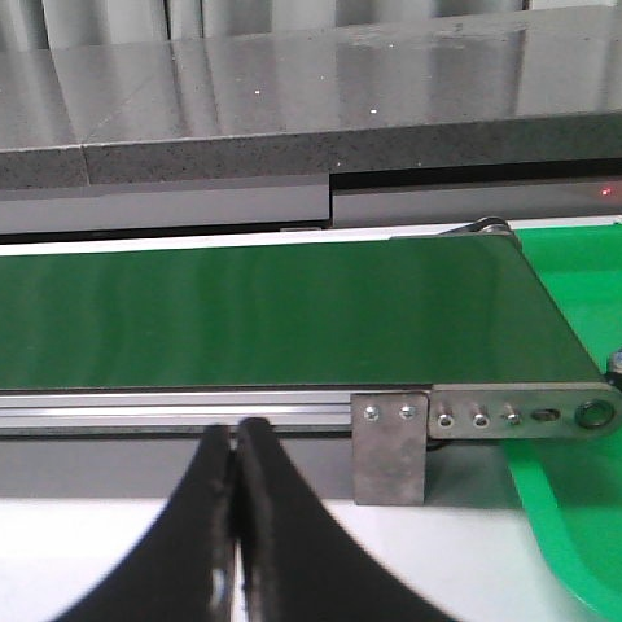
Tell me how wide the metal bracket is. Measure in centimeters.
Answer:
3.3
I'd like to know the distance between the metal bracket at [390, 449] and the green tray at [578, 507]. Measure in centimeters.
Answer:
9.3
